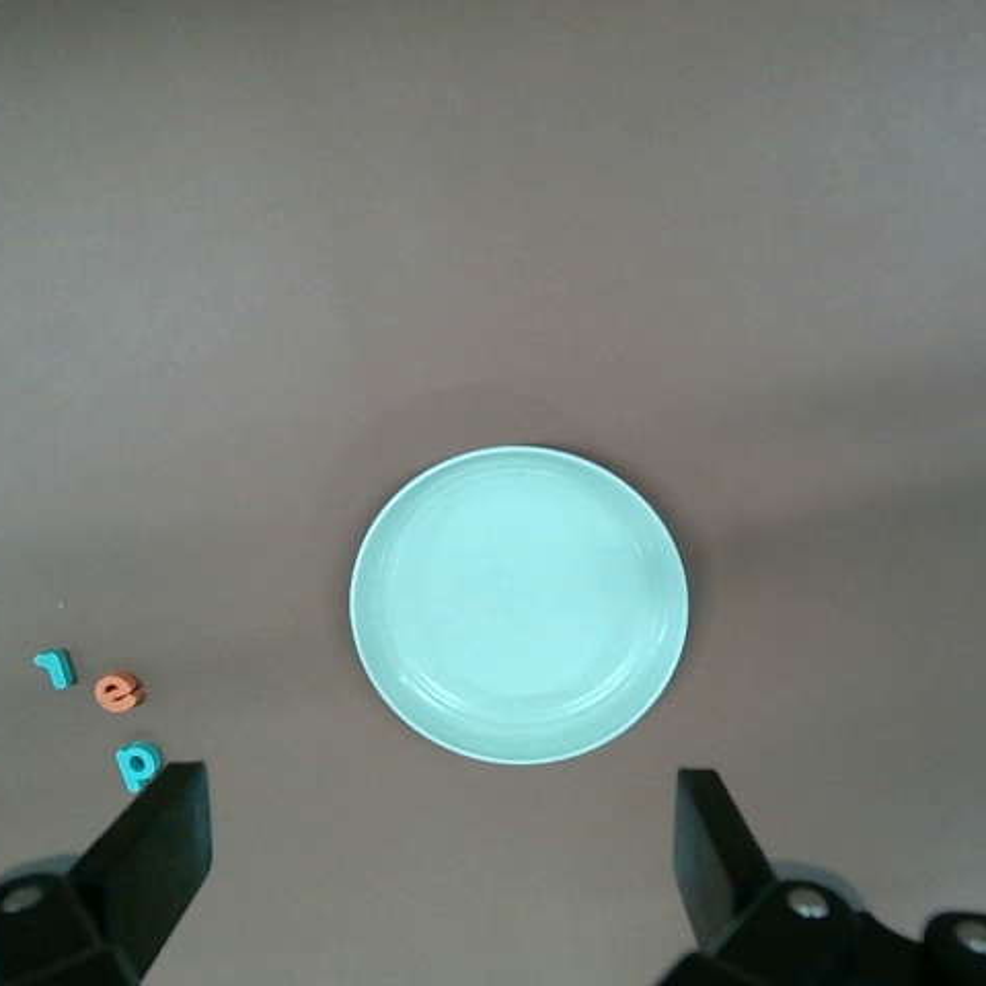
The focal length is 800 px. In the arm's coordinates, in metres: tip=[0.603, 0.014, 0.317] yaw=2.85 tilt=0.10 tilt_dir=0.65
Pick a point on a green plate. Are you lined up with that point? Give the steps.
Green plate: at (518, 602)
Where the gripper would land: (508, 494)
Error right in the image ≈ 0.006 m
Error up in the image ≈ -0.068 m
Image right, in the arm's axes = (cos(yaw), sin(yaw)) = (cos(2.85), sin(2.85)) = (-0.958, 0.287)
Image up, in the arm's axes = (-sin(yaw), cos(yaw)) = (-0.287, -0.958)
Move = error right × image right + error up × image up = 0.006 × (-0.958, 0.287) + (-0.068) × (-0.287, -0.958) = (0.014, 0.067) m
Goal = tip + move = (0.603, 0.014) + (0.014, 0.067) = (0.617, 0.081) m
Distance to move = √(0.014² + 0.067²) = 0.068 m
Lined up (within 0.02 m)? 0.068 ≥ 0.02, so no
